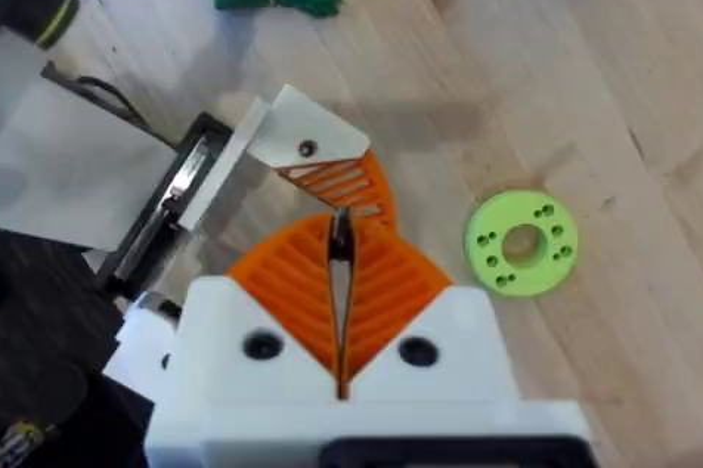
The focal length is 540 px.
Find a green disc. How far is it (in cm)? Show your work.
Position in the image: (526, 276)
Opposite edges: (465, 243), (578, 243)
Span in pixels = 578 - 465 = 113 px
Real span ≈ 9.0 cm
Distance = focal length * real span / span in pixels = 540 * 9.0 / 113 = 43.0 cm
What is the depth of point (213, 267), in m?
0.46
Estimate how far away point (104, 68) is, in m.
0.44
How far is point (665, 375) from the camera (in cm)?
47.3
